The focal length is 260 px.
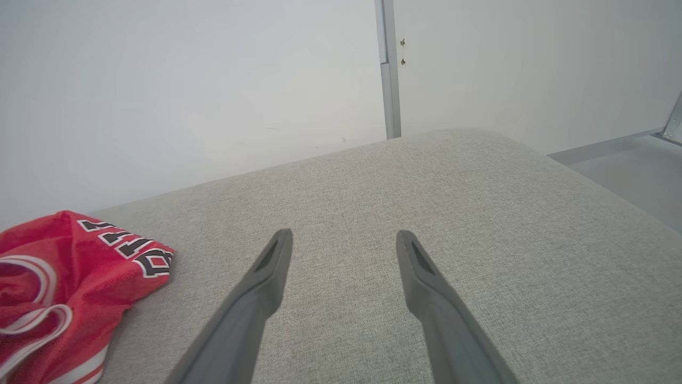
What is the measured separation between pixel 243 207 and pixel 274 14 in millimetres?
362

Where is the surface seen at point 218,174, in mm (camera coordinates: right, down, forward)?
(-267, -37, 577)

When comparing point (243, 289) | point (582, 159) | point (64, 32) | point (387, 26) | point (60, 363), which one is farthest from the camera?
point (582, 159)

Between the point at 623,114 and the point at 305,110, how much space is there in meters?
1.013

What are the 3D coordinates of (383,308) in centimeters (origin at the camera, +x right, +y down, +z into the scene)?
(3.0, 8.2, 18.6)

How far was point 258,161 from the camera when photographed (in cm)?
58.2

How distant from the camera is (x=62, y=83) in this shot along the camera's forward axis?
16.92 inches

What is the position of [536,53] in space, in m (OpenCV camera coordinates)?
(0.495, -0.350, 0.654)

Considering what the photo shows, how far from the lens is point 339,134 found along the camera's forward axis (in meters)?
0.591

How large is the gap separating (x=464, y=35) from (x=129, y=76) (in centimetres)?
68.7

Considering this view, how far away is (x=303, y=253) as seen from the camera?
238 mm

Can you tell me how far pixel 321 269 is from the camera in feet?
0.725

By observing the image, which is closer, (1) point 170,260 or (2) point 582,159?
(1) point 170,260

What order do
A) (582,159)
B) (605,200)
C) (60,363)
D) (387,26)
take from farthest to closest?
(582,159)
(387,26)
(605,200)
(60,363)

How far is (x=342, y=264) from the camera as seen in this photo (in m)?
0.221

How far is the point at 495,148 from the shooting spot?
0.368 m

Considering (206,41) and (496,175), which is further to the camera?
(206,41)

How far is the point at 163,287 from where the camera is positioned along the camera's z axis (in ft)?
0.759

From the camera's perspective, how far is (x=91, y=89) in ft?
1.465

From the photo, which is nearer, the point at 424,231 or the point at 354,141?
the point at 424,231

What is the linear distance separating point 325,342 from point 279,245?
0.358ft

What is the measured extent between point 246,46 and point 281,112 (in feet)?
0.431
